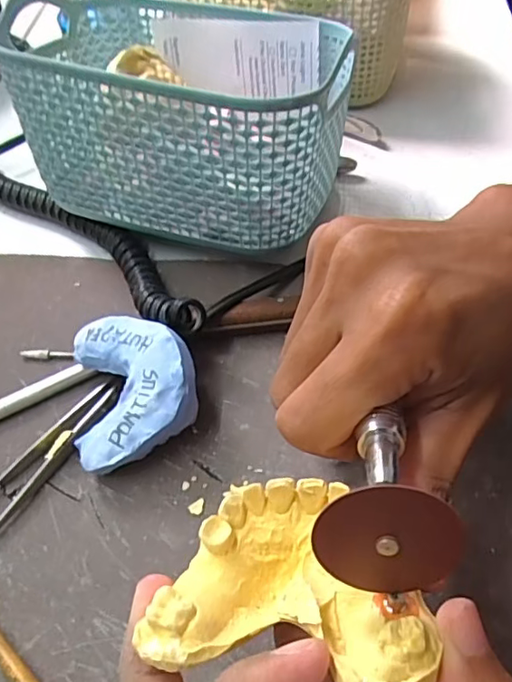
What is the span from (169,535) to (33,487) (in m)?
0.06

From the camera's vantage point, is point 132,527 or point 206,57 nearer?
point 132,527

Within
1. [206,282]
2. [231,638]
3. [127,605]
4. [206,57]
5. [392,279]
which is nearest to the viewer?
[231,638]

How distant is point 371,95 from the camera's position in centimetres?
39.6

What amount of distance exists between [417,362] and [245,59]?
0.830 ft

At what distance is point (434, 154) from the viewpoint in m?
0.37

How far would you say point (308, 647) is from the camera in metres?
0.12

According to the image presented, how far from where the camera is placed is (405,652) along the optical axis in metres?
0.12

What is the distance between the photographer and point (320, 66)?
0.33 m

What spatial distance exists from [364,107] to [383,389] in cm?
30.7

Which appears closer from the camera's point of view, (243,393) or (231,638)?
(231,638)

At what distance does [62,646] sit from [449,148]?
1.154ft

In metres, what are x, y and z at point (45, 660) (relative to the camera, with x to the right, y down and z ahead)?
(-0.075, 0.115, 0.200)

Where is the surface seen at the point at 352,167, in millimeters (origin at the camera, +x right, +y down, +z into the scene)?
(61, -107, 356)

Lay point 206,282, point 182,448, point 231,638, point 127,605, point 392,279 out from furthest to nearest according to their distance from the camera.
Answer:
point 206,282
point 182,448
point 127,605
point 392,279
point 231,638

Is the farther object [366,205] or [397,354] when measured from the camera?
[366,205]

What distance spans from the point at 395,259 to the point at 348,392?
0.131 ft

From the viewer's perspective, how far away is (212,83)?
0.35m

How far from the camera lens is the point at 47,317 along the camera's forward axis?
303 millimetres

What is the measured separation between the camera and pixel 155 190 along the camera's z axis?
0.29 m

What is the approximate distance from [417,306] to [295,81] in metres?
0.23

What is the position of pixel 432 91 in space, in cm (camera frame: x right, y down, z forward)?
(12.8, -17.9, 41.7)

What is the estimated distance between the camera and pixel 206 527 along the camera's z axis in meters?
0.15
